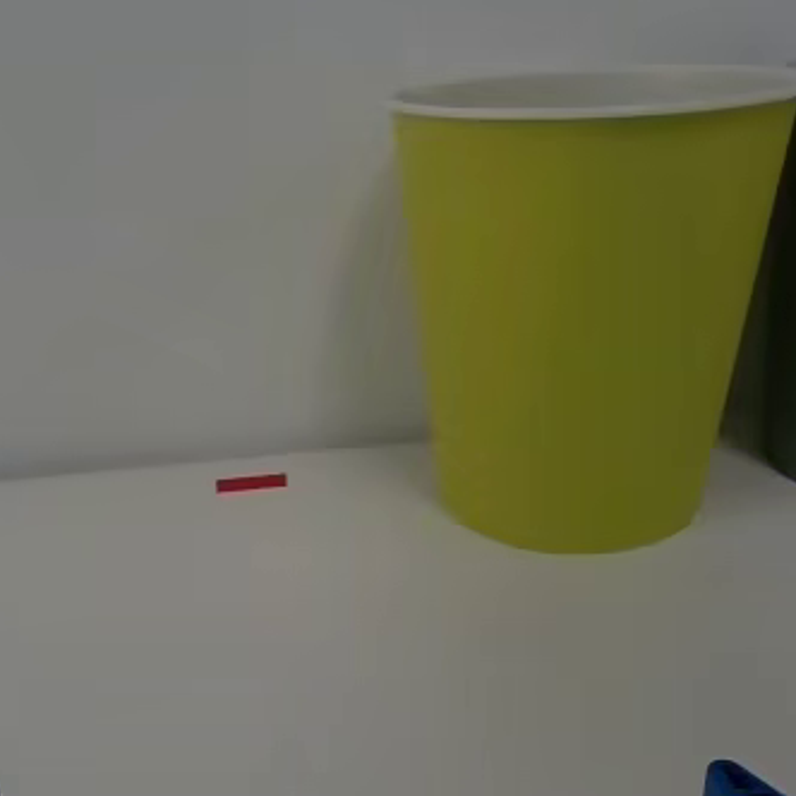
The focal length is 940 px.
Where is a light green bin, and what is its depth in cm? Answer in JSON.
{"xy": [593, 332], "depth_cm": 43.8}
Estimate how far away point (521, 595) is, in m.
0.477
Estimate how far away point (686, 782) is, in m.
0.355
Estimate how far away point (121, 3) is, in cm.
51.7
